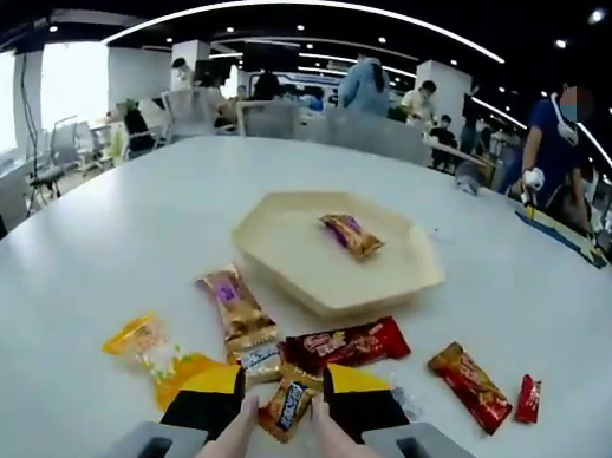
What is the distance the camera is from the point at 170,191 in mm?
371

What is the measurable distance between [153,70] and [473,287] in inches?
263.40

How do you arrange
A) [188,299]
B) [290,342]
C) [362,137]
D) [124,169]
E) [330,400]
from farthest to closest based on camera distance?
[362,137] → [124,169] → [188,299] → [290,342] → [330,400]

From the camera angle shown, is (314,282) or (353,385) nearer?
(353,385)

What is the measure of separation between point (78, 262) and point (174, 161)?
42.4 cm

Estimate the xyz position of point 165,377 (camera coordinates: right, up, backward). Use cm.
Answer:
(-7.8, -8.2, -10.5)

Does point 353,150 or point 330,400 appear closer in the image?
point 330,400

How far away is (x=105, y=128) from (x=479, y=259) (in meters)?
4.55

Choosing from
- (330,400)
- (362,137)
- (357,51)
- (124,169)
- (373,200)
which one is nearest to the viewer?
(330,400)

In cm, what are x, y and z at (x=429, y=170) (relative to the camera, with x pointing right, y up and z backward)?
(46.2, 22.5, -83.7)

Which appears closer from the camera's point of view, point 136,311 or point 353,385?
point 353,385

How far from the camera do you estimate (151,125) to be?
8.048ft

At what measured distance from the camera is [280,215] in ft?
0.99

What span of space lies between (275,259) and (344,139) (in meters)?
0.83

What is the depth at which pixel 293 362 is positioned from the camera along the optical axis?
138mm

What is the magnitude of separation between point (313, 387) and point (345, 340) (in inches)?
1.64

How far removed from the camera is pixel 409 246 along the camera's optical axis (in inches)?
10.83

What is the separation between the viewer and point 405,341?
0.565 feet

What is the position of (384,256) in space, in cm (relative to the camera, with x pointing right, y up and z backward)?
(8.6, -2.9, -26.4)

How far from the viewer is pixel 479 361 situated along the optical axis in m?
0.15

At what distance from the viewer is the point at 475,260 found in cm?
30.4

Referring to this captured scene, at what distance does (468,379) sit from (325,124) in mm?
951

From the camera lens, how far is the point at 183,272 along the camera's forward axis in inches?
8.25
